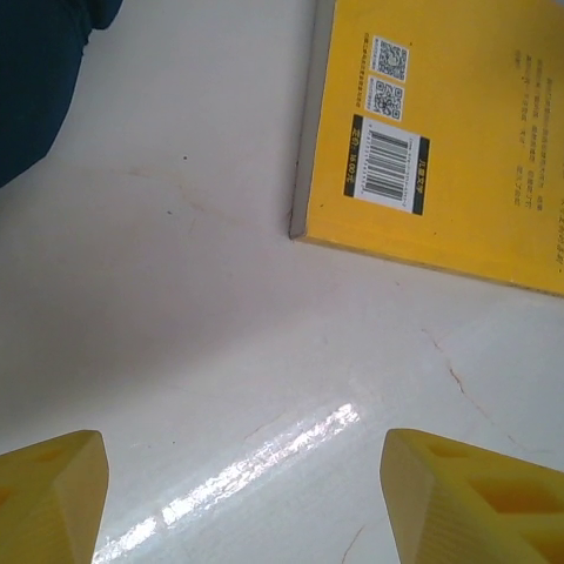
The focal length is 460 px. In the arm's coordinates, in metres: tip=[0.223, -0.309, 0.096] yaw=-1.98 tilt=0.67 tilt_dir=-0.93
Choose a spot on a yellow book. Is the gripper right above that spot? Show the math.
Yellow book: pixel (456, 146)
Spot straight below the gripper: (165, 402)
Error right in the image ≈ 0.125 m
Error up in the image ≈ 0.107 m
Image right, in the arm's axes = (cos(yaw), sin(yaw)) = (cos(-1.98), sin(-1.98)) = (-0.398, -0.917)
Image up, in the arm's axes = (-sin(yaw), cos(yaw)) = (0.917, -0.398)
Move = error right * image right + error up * image up = 0.125 * (-0.398, -0.917) + 0.107 * (0.917, -0.398) = (0.048, -0.157) m
Goal = tip + move = (0.223, -0.309) + (0.048, -0.157) = (0.271, -0.466) m
Length of the move = sqrt(0.048^2 + (-0.157)^2) = 0.164 m
Lined up (within 0.02 m)? 0.164 >= 0.02, so no
